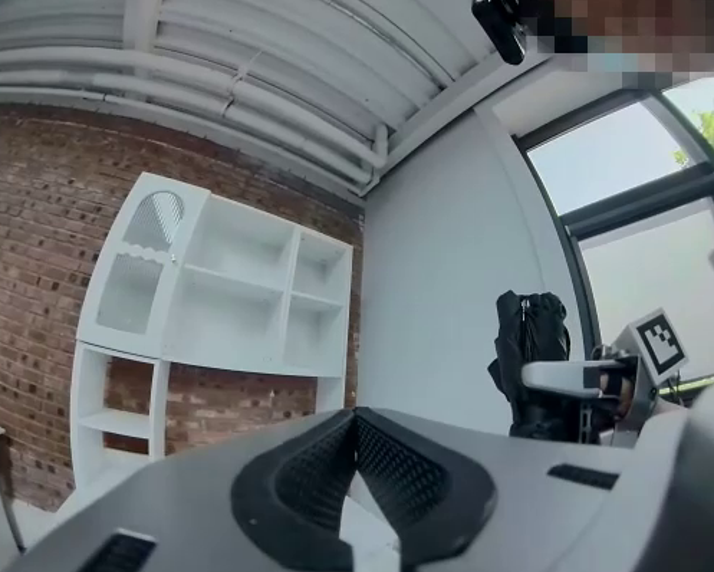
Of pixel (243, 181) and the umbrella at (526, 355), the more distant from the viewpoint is pixel (243, 181).
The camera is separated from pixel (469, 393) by 30 in.
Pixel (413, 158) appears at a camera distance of 55 in.
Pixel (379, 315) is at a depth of 51 in.
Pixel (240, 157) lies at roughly 47 in from the camera.
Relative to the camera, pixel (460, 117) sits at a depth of 44 in.
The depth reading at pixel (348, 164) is 52 in.
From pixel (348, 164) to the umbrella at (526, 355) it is 57 in.
